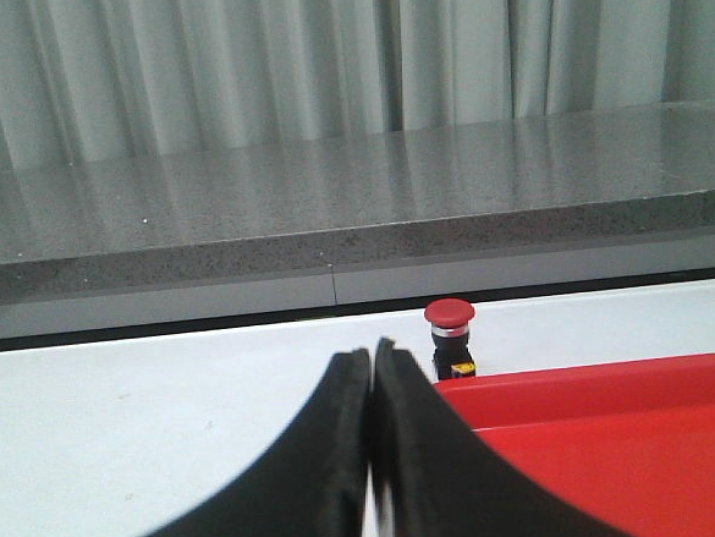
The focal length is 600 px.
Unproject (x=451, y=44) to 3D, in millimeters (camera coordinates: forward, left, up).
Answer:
(1125, -177, 421)

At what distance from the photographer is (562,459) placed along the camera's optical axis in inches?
15.86

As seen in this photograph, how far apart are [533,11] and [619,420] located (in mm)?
889

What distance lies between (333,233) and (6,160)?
86.6 cm

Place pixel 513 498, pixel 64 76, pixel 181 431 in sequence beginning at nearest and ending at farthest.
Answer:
pixel 513 498 → pixel 181 431 → pixel 64 76

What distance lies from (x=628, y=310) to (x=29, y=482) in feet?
1.748

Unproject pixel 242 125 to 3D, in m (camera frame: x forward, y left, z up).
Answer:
(1.145, 0.218, 0.272)

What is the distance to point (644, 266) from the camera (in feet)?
2.037

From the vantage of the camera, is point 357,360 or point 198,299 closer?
point 357,360

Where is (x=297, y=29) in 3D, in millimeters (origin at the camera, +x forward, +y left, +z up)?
(1084, 108, 430)

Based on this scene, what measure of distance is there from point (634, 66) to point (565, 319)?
2.622 feet

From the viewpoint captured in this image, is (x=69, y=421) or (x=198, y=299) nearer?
(x=69, y=421)

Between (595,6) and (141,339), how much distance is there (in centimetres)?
102.1

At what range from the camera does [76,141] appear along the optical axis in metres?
1.167

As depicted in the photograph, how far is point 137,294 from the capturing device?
2.055ft

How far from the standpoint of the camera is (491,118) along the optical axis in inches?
45.33

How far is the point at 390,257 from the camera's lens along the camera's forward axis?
0.614 meters

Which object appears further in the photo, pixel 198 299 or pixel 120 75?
pixel 120 75

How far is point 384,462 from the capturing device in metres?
0.099

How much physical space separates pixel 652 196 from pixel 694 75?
765 mm

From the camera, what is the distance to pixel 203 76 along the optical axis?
44.91 inches

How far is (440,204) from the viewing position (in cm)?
64.5

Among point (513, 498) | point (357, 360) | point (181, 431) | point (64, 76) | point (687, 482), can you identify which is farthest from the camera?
point (64, 76)
